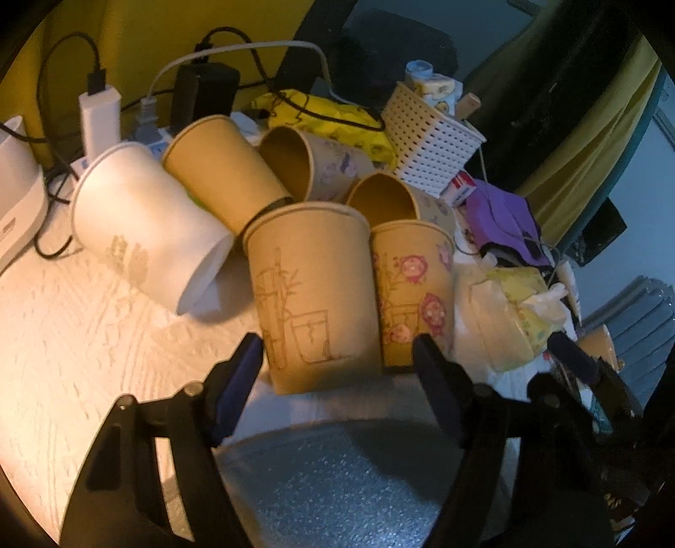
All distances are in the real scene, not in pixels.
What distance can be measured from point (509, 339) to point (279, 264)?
20.7cm

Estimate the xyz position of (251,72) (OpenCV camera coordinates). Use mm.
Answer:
(-78, -186, 178)

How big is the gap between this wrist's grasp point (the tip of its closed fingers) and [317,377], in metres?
0.035

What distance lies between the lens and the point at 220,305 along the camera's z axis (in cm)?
14.2

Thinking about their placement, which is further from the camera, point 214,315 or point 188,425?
point 214,315

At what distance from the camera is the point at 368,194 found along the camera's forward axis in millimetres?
198

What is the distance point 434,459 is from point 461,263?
21.1 centimetres

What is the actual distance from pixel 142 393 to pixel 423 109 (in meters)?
0.324

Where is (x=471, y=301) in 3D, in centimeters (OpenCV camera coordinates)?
(13.5, 2.9, 23.3)

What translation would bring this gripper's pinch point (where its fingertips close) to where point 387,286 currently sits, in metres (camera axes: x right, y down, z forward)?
(0.027, -0.028, 0.005)

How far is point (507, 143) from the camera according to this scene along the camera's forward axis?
67.1cm

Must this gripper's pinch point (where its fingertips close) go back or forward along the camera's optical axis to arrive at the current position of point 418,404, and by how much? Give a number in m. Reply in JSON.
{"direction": "forward", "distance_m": 0.024}

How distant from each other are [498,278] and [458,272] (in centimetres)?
5.1

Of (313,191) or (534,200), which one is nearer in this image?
(313,191)

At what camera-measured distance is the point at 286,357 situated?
3.91 inches

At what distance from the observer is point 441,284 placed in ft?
0.442

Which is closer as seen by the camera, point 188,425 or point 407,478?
point 188,425

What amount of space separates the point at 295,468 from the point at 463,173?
37.5 centimetres

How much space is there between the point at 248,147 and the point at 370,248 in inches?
3.97

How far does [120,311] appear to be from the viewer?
11.0 cm

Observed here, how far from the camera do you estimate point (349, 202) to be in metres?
0.198

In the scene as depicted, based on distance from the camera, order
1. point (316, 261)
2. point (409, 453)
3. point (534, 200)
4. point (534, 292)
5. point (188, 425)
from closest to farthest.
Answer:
1. point (188, 425)
2. point (316, 261)
3. point (409, 453)
4. point (534, 292)
5. point (534, 200)

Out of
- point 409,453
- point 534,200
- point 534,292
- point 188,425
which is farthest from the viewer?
point 534,200

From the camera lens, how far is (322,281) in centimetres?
10.7

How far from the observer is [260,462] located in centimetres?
10.0

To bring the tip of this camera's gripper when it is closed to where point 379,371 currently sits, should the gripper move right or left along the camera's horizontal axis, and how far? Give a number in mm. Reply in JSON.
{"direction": "right", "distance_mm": 21}

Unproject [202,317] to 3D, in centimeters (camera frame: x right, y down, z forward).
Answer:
(-7.7, 2.6, 13.4)
